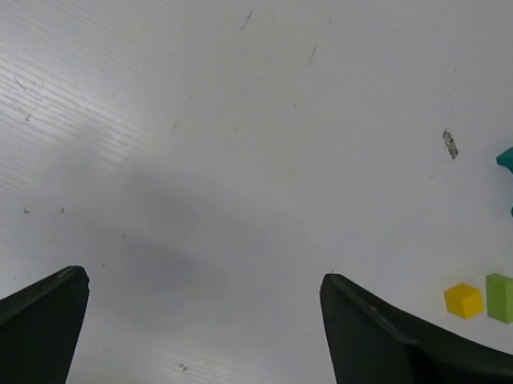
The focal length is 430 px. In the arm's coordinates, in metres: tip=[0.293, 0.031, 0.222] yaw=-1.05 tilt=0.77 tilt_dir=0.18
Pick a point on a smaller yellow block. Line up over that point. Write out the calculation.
Smaller yellow block: pixel (465, 298)
Spot straight below the gripper: (132, 209)
Error right in the image ~ 0.333 m
Error up in the image ~ -0.099 m
Image right, in the arm's axes = (cos(yaw), sin(yaw)) = (cos(-1.05), sin(-1.05)) = (0.498, -0.867)
Image up, in the arm's axes = (-sin(yaw), cos(yaw)) = (0.867, 0.498)
Move = error right * image right + error up * image up = 0.333 * (0.498, -0.867) + (-0.099) * (0.867, 0.498) = (0.080, -0.338) m
Target = tip + move = (0.293, 0.031) + (0.080, -0.338) = (0.373, -0.307) m
Distance to move = sqrt(0.080**2 + (-0.338)**2) = 0.347 m
Lined up before moving (within 0.02 m)? 0.347 >= 0.02, so no
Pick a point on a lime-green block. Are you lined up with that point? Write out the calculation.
Lime-green block: pixel (501, 300)
Spot straight below the gripper: (132, 209)
Error right in the image ~ 0.391 m
Error up in the image ~ -0.108 m
Image right, in the arm's axes = (cos(yaw), sin(yaw)) = (cos(-1.05), sin(-1.05)) = (0.498, -0.867)
Image up, in the arm's axes = (-sin(yaw), cos(yaw)) = (0.867, 0.498)
Move = error right * image right + error up * image up = 0.391 * (0.498, -0.867) + (-0.108) * (0.867, 0.498) = (0.101, -0.393) m
Target = tip + move = (0.293, 0.031) + (0.101, -0.393) = (0.394, -0.362) m
Distance to move = sqrt(0.101**2 + (-0.393)**2) = 0.406 m
Lined up (within 0.02 m)? 0.406 >= 0.02, so no
